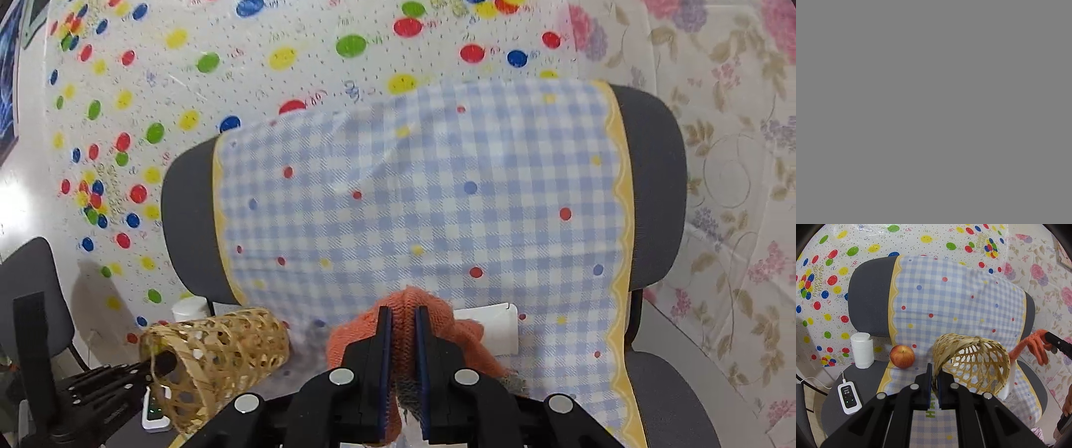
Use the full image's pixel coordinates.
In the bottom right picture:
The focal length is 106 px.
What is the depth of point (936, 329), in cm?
32.4
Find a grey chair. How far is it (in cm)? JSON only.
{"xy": [870, 301], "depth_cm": 27.8}
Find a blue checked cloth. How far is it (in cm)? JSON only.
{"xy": [951, 301], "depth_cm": 29.1}
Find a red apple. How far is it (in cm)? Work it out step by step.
Pixel: (902, 356)
Opposite edges: (896, 367), (907, 345)
Size in the image = √((907 - 896)² + (367 - 345)²) = 25 px
Physical size ≈ 7.8 cm
Distance from the camera = focal length × physical size / size in the image = 106 × 7.8 / 25 = 33.1 cm
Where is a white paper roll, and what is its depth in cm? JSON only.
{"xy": [862, 352], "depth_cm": 27.3}
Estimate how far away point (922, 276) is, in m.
0.27
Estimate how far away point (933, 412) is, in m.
0.22
